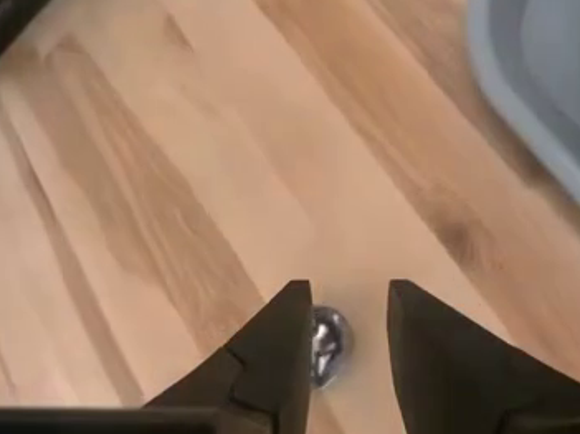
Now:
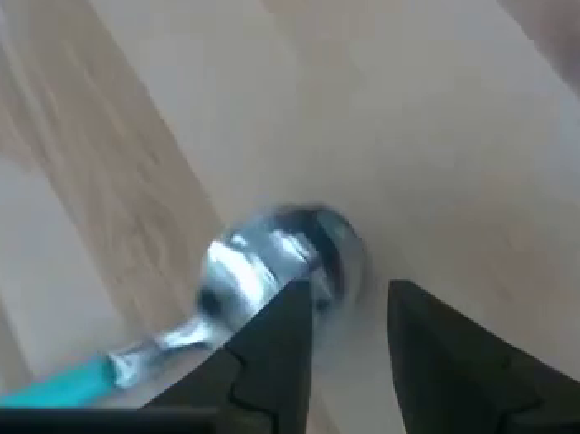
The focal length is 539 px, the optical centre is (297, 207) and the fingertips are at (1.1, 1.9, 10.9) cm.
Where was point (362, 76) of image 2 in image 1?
[344, 236]
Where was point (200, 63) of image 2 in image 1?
[257, 226]
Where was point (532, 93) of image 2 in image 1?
[428, 252]
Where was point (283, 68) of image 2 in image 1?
[302, 230]
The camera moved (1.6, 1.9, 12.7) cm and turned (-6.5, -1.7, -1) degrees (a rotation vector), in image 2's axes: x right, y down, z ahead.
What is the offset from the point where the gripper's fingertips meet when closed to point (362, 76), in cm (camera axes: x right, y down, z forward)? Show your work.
Match in image 1: (344, 236)
Lens distortion: small
With the camera's turn undone = (344, 236) rotated by (6.5, 1.7, 1) degrees = (360, 176)
Parallax in y = 176 - 76 = 100 px
Pixels from centre = 176 - 207 = -31 px
Depth = (focal length * move down - pixels from centre * move ahead) / parallax = (539 * 1.9 - (-31) * 12.7) / 100 = (1024.1 - (-393.7)) / 100 = 1417.8 / 100 = 14.2 cm
Right of the camera = (x - centre x) * depth / focal length = (362 - 297) * 14.2 / 539 = 1.7 cm
Down from the camera = (y - centre y) * depth / focal length = (76 - 207) * 14.2 / 539 = -3.5 cm
Offset = (right, down, depth) - fingertips = (1.7, -3.5, 14.2) - (1.1, 1.9, 10.9) = (0.6, -5.4, 3.3) cm
Would closing now pinch that exact spot? no
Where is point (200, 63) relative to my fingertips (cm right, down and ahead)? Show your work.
Match in image 1: (257, 226)
Lens distortion: small
With the camera's turn undone = (257, 226) rotated by (6.5, 1.7, 1) degrees = (273, 164)
Parallax in y = 164 - 63 = 101 px
Pixels from centre = 164 - 207 = -43 px
Depth = (focal length * move down - pixels from centre * move ahead) / parallax = (539 * 1.9 - (-43) * 12.7) / 101 = (1024.1 - (-546.1)) / 101 = 1570.2 / 101 = 15.5 cm
Right of the camera = (x - centre x) * depth / focal length = (200 - 297) * 15.5 / 539 = -2.8 cm
Down from the camera = (y - centre y) * depth / focal length = (63 - 207) * 15.5 / 539 = -4.1 cm
Offset = (right, down, depth) - fingertips = (-2.8, -4.1, 15.5) - (1.1, 1.9, 10.9) = (-3.9, -6.0, 4.6) cm
Would closing now pinch that exact spot? no
